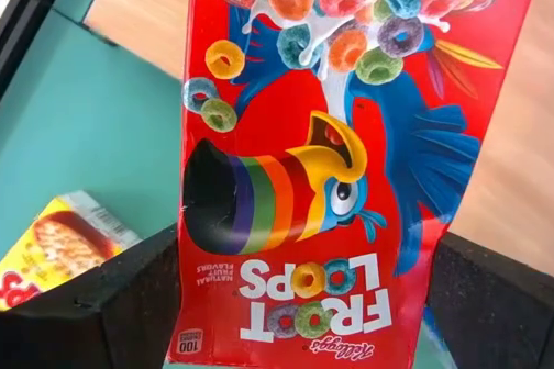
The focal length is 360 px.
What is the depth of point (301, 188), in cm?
8.3
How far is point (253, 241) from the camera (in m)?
0.09
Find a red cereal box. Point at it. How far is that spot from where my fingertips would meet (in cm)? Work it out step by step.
Where the fingertips would meet: pixel (303, 236), depth ~ 11.0 cm
Red cereal box: pixel (346, 65), depth ~ 7.6 cm
Forward = object depth - fingertip depth = 7.6 - 11.0 = -3.4 cm
Right of the fingertips ~ 0.6 cm
Down from the fingertips ~ -4.3 cm
Straight-line distance = sqrt(forward**2 + right**2 + down**2) = sqrt((-3.4)**2 + 0.6**2 + (-4.3)**2) = 5.5 cm
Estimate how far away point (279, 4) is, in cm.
7.3
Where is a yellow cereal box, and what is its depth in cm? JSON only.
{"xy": [75, 236], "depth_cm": 26.0}
